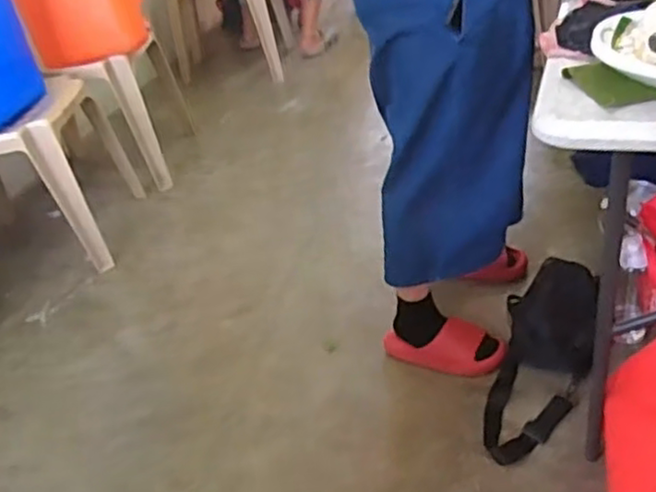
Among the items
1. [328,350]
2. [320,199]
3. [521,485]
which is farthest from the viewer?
[320,199]

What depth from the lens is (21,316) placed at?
1977 millimetres

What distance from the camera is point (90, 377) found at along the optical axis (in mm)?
1705

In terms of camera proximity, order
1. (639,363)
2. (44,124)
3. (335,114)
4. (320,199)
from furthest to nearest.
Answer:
(335,114), (320,199), (44,124), (639,363)

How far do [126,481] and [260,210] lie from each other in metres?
1.00

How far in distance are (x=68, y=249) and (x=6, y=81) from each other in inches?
21.12

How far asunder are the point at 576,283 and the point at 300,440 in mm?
692

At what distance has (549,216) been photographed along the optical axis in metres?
2.08

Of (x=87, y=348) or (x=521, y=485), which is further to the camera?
(x=87, y=348)

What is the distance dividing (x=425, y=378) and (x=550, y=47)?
0.81m

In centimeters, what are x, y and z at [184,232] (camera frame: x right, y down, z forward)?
(-43.9, -3.9, 224.0)

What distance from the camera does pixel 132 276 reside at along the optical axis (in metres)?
2.08

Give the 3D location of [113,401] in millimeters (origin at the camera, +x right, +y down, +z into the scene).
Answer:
(-488, 359, 1636)

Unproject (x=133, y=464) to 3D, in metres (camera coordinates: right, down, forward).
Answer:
(-0.403, 0.461, 1.483)

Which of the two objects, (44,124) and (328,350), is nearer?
(328,350)

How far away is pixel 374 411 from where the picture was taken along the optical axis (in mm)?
1442

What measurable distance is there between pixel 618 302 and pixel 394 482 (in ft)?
2.04

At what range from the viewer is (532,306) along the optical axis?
147.4 cm

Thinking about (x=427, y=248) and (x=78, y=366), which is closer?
(x=427, y=248)

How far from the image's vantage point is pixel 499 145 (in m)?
1.29

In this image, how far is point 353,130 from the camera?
2.43 meters

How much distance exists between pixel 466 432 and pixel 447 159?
53.3 centimetres

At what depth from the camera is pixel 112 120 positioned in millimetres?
2314
